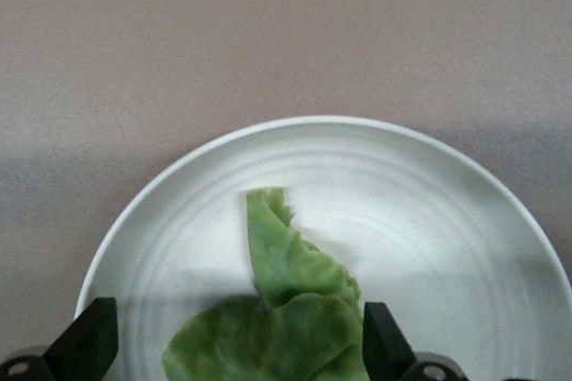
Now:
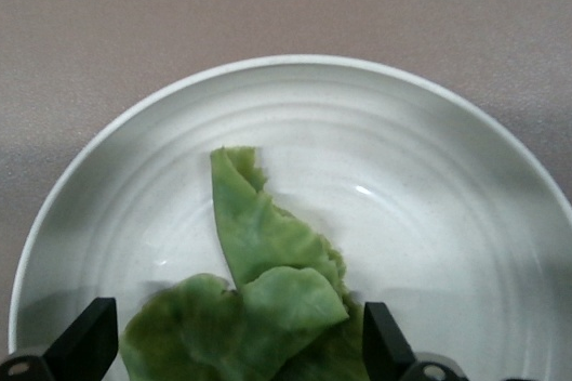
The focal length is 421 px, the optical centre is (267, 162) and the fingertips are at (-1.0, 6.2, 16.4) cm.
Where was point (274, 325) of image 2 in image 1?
[302, 343]
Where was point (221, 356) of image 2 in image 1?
[255, 369]
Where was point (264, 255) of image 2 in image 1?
[292, 282]
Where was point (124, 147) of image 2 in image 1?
[172, 188]
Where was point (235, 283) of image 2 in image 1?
[266, 305]
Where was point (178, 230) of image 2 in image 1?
[215, 257]
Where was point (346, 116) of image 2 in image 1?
[363, 162]
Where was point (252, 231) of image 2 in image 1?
[282, 260]
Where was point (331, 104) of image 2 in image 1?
[351, 153]
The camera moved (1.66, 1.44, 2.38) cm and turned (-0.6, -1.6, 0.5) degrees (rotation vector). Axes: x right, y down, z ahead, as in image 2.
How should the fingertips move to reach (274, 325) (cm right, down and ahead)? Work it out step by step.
Match in image 1: (302, 343)
Lens distortion: small
With the camera's turn undone = (302, 343) rotated by (0.6, 1.6, -0.5) degrees = (315, 338)
Parallax in x = 315 − 274 = 41 px
Pixels from centre = 315 − 267 = 48 px
Depth = (focal length × move right − pixels from centre × move ahead) / parallax = (421 × 1.66 − 48 × 2.38) / 41 = (698.86 − 114.24) / 41 = 584.62 / 41 = 14.3 cm
Right of the camera = (x − centre x) × depth / focal length = (274 − 267) × 14.3 / 421 = 0.2 cm
Down from the camera = (y − centre y) × depth / focal length = (325 − 162) × 14.3 / 421 = 5.5 cm
From the fingertips = (right, down, depth) − fingertips = (0.2, 5.5, 14.3) − (-1.0, 6.2, 16.4) = (1.2, -0.7, -2.1) cm
Between the fingers? yes
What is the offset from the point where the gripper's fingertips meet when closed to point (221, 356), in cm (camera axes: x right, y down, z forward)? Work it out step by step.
Match in image 1: (255, 369)
Lens distortion: small
With the camera's turn undone = (255, 369) rotated by (0.6, 1.6, -0.5) degrees = (269, 364)
Parallax in x = 269 − 221 = 48 px
Pixels from centre = 269 − 267 = 2 px
Depth = (focal length × move right − pixels from centre × move ahead) / parallax = (421 × 1.66 − 2 × 2.38) / 48 = (698.86 − 4.76) / 48 = 694.1 / 48 = 14.5 cm
Right of the camera = (x − centre x) × depth / focal length = (221 − 267) × 14.5 / 421 = -1.6 cm
Down from the camera = (y − centre y) × depth / focal length = (356 − 162) × 14.5 / 421 = 6.7 cm
From the fingertips = (right, down, depth) − fingertips = (-1.6, 6.7, 14.5) − (-1.0, 6.2, 16.4) = (-0.6, 0.5, -1.9) cm
Between the fingers? yes
